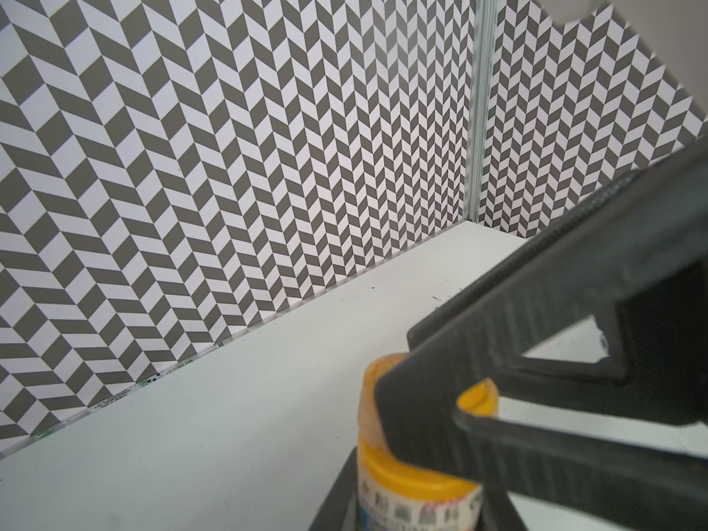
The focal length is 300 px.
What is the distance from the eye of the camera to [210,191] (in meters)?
0.424

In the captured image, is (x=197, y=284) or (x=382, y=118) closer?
(x=197, y=284)

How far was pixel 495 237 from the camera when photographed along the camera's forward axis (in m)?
0.635

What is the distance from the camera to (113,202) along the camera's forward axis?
37.8cm

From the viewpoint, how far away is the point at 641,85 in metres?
0.429

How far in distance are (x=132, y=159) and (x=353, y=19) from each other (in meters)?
0.334

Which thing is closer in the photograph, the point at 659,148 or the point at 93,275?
the point at 93,275

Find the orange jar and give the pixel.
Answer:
(392, 463)

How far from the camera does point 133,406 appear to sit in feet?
1.327

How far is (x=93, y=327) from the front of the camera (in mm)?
406

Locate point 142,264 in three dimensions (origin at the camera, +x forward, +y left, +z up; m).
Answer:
(0.411, 0.254, -0.001)

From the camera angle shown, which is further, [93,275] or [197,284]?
[197,284]

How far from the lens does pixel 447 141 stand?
639 millimetres

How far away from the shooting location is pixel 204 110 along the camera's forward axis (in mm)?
393

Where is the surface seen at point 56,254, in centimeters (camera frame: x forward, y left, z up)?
(36.8, 30.7, 0.8)

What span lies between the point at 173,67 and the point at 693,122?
70.7 centimetres

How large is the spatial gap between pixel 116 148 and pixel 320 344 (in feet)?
1.016

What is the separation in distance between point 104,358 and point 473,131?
2.466ft
